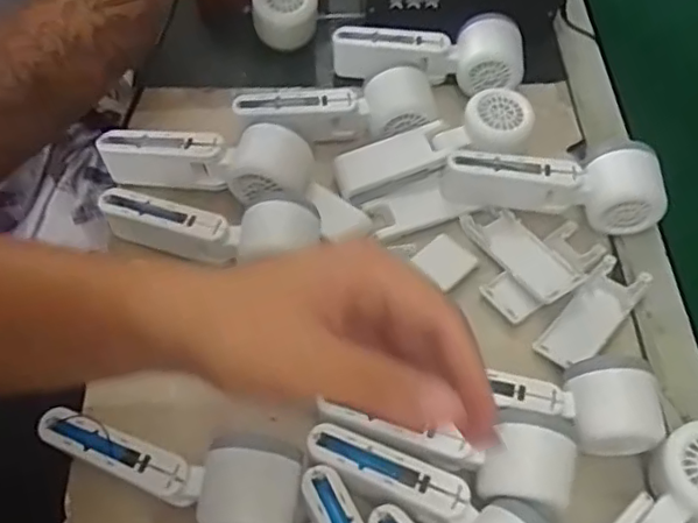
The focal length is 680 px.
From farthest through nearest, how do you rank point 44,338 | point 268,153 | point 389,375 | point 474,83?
point 474,83 → point 268,153 → point 44,338 → point 389,375

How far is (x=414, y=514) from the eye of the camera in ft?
1.378

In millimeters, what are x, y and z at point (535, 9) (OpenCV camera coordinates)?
(175, -236, 652)

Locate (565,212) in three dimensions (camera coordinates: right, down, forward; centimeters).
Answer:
(17.6, -3.9, 55.7)

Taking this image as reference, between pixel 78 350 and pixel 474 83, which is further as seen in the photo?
pixel 474 83

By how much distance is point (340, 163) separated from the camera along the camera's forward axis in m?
0.572

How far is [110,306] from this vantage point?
11.62 inches

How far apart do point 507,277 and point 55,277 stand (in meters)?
0.340

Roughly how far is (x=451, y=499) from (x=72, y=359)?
0.229m

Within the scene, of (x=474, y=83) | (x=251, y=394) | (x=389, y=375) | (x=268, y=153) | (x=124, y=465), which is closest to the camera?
(x=389, y=375)

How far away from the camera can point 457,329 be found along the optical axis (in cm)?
27.9

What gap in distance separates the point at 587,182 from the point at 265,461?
1.070ft

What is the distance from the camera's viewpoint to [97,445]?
0.415 m

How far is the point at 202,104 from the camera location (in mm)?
628

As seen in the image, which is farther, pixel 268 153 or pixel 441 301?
pixel 268 153

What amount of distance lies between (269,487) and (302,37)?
0.412m

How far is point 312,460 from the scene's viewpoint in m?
0.416

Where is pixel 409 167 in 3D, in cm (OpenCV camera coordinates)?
(4.9, -7.7, 56.0)

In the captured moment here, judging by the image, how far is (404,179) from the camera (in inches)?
22.19

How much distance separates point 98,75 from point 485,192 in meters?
0.311

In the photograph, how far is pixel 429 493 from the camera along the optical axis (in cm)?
40.4

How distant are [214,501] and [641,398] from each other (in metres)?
0.273
